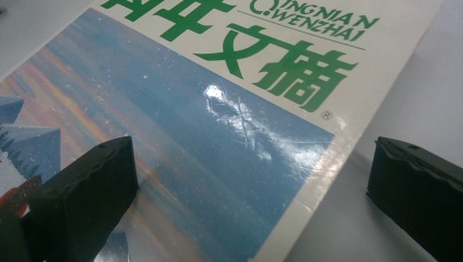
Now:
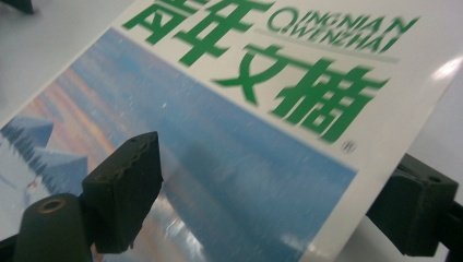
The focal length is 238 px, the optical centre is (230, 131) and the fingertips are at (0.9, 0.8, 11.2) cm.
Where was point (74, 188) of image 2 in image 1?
[45, 162]
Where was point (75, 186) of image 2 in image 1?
[46, 160]
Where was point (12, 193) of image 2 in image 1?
out of view
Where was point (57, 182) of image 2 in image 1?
[25, 157]
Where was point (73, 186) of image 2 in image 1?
[43, 159]
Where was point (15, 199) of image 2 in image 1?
out of view
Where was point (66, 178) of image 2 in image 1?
[35, 152]
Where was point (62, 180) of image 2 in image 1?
[31, 154]
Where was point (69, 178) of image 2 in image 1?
[39, 151]
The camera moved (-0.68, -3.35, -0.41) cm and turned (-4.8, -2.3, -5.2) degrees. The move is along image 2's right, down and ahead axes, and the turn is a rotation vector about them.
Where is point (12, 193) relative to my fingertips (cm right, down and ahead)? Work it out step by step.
Match in image 1: out of view, so can't triangulate
Depth: about 14.0 cm
Right of the camera: about -13.0 cm
Down from the camera: about 3.7 cm
Offset = (right, down, depth) - fingertips = (-13.0, 3.7, 14.0) - (0.9, 0.8, 11.2) = (-13.9, 2.9, 2.8) cm
Would closing now pinch that exact spot? no
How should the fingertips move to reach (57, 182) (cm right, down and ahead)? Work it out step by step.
Match in image 1: (25, 157)
Lens distortion: small
Without the rotation = (25, 157) rotated by (4.8, 2.3, 5.2) degrees = (41, 119)
Parallax in y = 119 - 182 = -63 px
Pixels from centre = 119 - 131 = -12 px
Depth = (focal length * move down - pixels from centre * move ahead) / parallax = (238 * (-3.35) - (-12) * (-0.41)) / (-63) = (-797.3 - 4.92) / (-63) = -802.22 / (-63) = 12.7 cm
Right of the camera: about -9.4 cm
Down from the camera: about 2.8 cm
Offset = (right, down, depth) - fingertips = (-9.4, 2.8, 12.7) - (0.9, 0.8, 11.2) = (-10.3, 2.0, 1.5) cm
Would closing now pinch that exact spot? no
